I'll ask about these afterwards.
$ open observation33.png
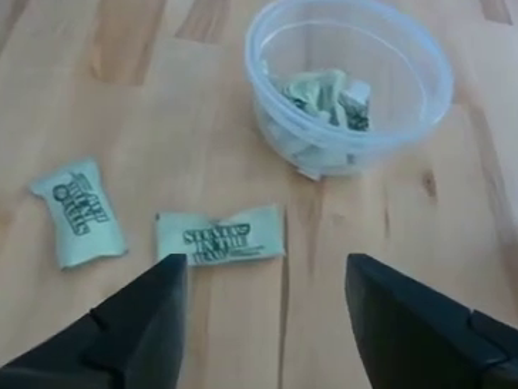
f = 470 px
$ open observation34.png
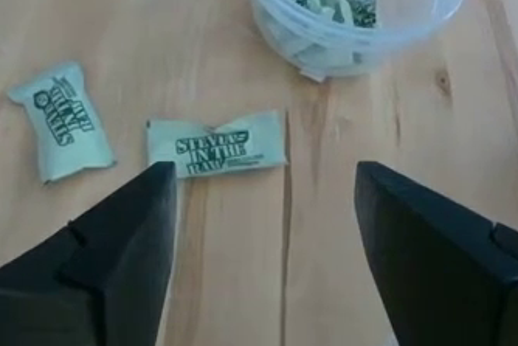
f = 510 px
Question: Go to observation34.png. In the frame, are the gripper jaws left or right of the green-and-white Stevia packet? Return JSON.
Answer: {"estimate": "right"}

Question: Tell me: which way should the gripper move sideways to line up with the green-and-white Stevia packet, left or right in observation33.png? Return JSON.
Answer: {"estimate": "left"}

